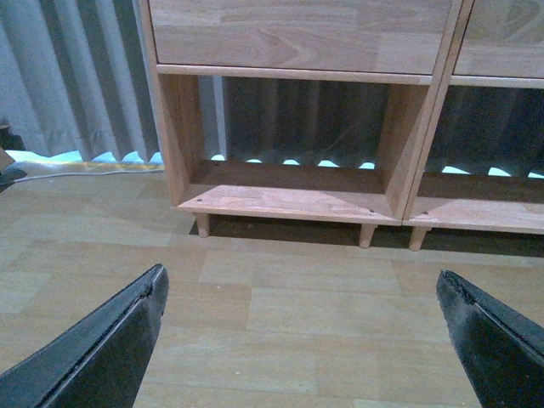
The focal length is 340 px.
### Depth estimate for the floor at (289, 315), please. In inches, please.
Roughly 29.8 inches from the viewpoint.

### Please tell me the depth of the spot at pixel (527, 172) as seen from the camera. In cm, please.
Maybe 108.5 centimeters.

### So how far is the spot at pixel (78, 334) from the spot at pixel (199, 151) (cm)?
Looks like 100.3 centimeters.

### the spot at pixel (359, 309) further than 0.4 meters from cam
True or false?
True

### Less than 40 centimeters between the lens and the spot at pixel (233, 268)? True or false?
False

